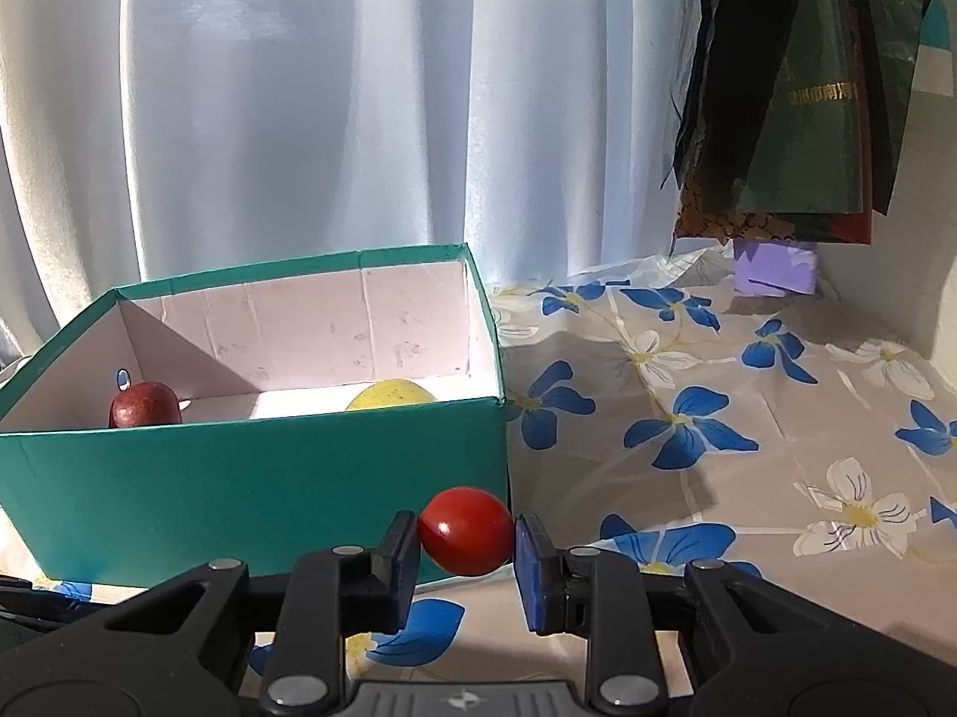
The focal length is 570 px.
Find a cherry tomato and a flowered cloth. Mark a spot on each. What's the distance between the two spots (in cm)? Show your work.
Cherry tomato: at (466, 529), depth ≈ 12.8 cm
Flowered cloth: at (773, 437), depth ≈ 34.9 cm
Difference across the image ≈ 21.4 cm
Depth difference = 34.9 − 12.8 = 22.1 cm
Total distance = √(difference across the image² + depth difference²) = √(21.4² + 22.1²) = 30.8 cm
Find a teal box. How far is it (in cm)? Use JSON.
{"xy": [266, 475], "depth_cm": 22.4}
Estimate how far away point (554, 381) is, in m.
0.422
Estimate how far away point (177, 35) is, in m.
0.389
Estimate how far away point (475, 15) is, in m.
0.449
